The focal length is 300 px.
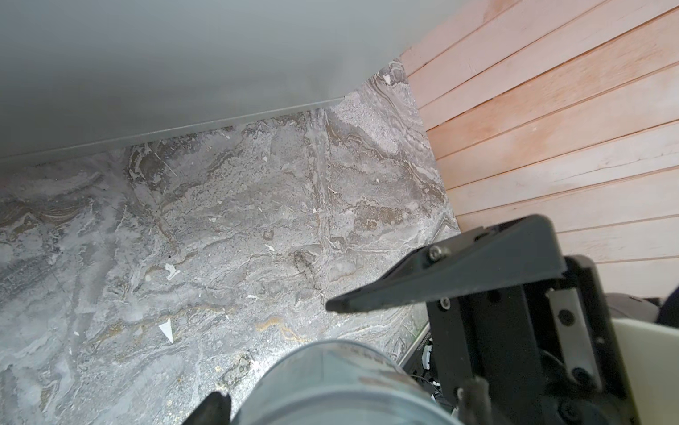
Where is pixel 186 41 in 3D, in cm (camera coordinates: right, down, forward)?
(-8.6, -8.8, 17.4)

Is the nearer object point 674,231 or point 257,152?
point 257,152

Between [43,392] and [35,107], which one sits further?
[43,392]

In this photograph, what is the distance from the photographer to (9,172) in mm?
219

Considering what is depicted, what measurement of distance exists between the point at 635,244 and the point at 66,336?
2.594ft

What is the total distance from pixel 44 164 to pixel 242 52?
17.5 cm

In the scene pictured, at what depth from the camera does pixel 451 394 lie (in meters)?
0.139

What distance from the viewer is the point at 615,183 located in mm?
520

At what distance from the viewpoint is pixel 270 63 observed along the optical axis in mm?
243

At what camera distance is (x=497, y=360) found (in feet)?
0.422

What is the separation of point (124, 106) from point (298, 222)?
206mm

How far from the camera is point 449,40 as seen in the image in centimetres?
61.4

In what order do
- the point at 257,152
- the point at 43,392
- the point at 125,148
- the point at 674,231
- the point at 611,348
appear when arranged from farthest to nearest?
the point at 674,231 → the point at 257,152 → the point at 125,148 → the point at 43,392 → the point at 611,348

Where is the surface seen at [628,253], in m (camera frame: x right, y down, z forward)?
(0.522, 0.071, 0.536)

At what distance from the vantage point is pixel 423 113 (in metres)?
0.691

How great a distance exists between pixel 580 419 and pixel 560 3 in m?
0.610

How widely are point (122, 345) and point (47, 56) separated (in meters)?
0.199

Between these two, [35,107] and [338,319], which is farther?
[338,319]

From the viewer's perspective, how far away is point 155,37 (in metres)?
0.160

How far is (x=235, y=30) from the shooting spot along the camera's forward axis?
183 millimetres

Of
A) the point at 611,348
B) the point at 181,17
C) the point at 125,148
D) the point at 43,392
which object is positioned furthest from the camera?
the point at 125,148

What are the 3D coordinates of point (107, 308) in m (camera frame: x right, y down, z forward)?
(-0.187, 0.073, 0.238)

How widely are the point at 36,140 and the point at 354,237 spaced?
328 mm
